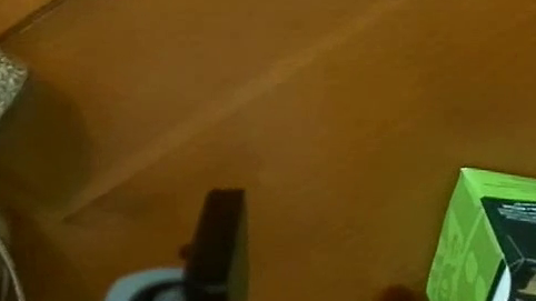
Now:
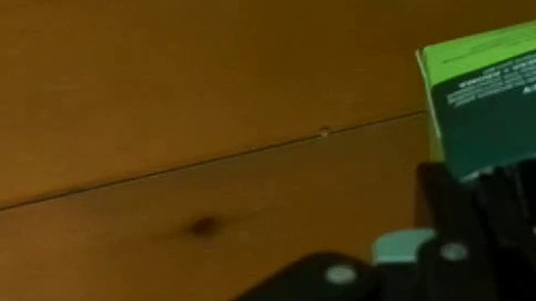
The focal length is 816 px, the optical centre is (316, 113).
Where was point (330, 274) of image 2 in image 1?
on the gripper
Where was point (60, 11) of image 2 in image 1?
out of view
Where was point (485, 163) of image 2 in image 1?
on the gripper
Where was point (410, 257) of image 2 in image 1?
on the gripper
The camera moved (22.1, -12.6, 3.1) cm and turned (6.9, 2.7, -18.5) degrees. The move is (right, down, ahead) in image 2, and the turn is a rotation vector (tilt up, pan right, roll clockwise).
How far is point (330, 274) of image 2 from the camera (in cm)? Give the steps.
In image 1: it moves with the camera, so can't triangulate
Estimated depth: about 11.9 cm
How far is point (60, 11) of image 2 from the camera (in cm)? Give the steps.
In image 1: out of view, so can't triangulate
Estimated depth: about 27.0 cm
